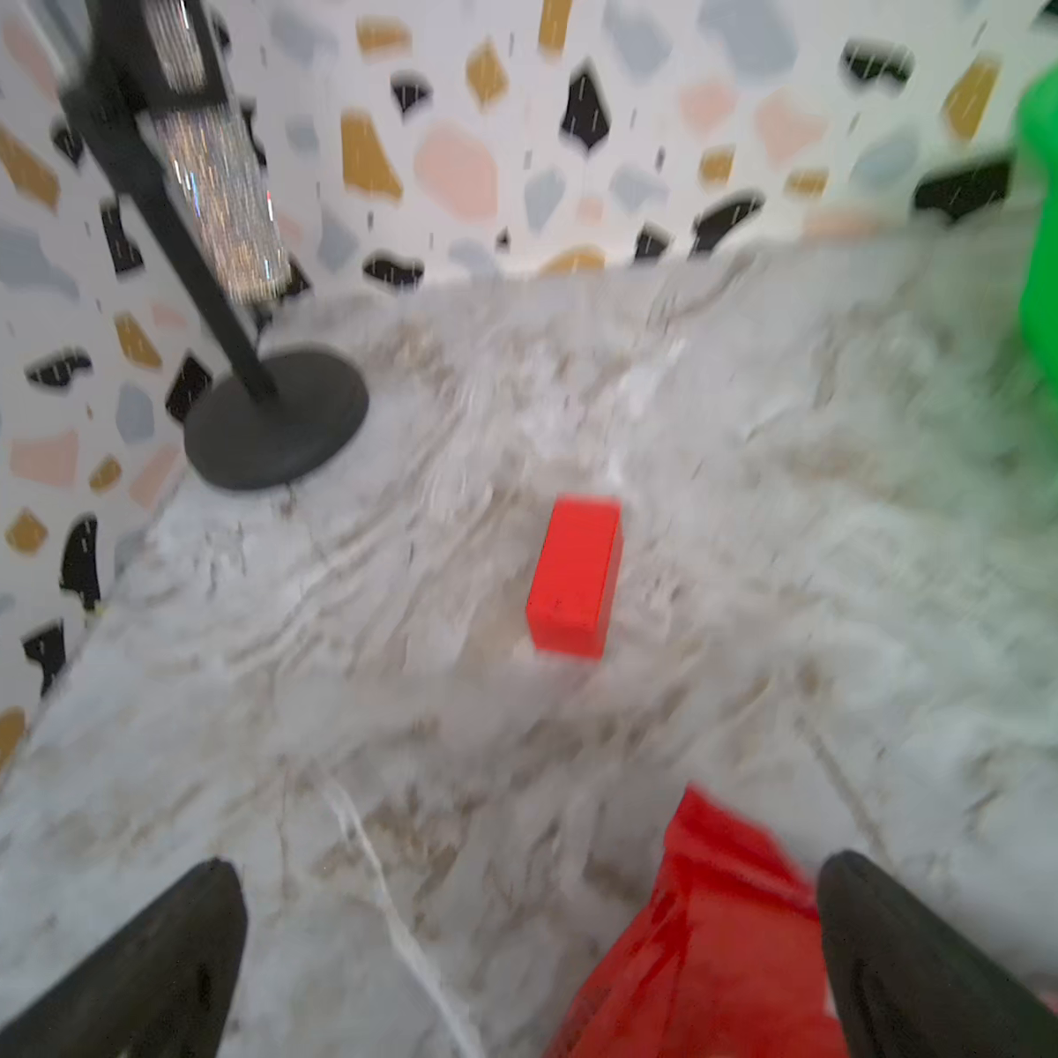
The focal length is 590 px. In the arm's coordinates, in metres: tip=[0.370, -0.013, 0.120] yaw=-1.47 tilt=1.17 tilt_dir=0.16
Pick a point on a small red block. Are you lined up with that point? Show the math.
Small red block: at (570, 600)
Spot straight below the gripper: (580, 976)
Error right in the picture ≈ 0.004 m
Error up in the picture ≈ 0.103 m
Picture right, in the arm's axes = (cos(yaw), sin(yaw)) = (cos(-1.47), sin(-1.47)) = (0.101, -0.995)
Picture up, in the arm's axes = (-sin(yaw), cos(yaw)) = (0.995, 0.101)
Move = error right × picture right + error up × picture up = 0.004 × (0.101, -0.995) + 0.103 × (0.995, 0.101) = (0.103, 0.006) m
Target = tip + move = (0.370, -0.013) + (0.103, 0.006) = (0.473, -0.007) m
Distance to move = √(0.103² + 0.006²) = 0.103 m
Lined up (within 0.02 m)? 0.103 ≥ 0.02, so no
